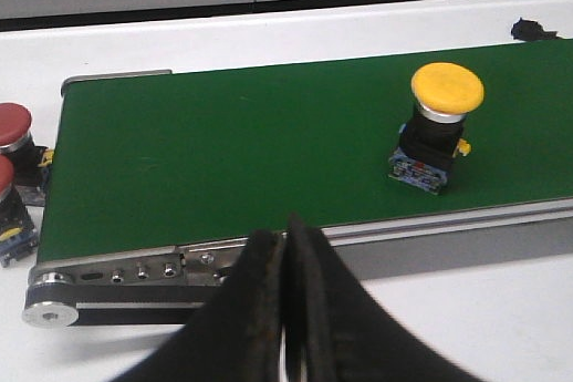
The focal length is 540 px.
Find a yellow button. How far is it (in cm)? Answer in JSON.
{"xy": [446, 86], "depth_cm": 29.3}
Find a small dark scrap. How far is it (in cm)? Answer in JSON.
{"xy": [528, 30], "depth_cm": 54.8}
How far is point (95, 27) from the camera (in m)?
0.553
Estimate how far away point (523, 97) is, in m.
0.394
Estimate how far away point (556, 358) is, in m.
0.336
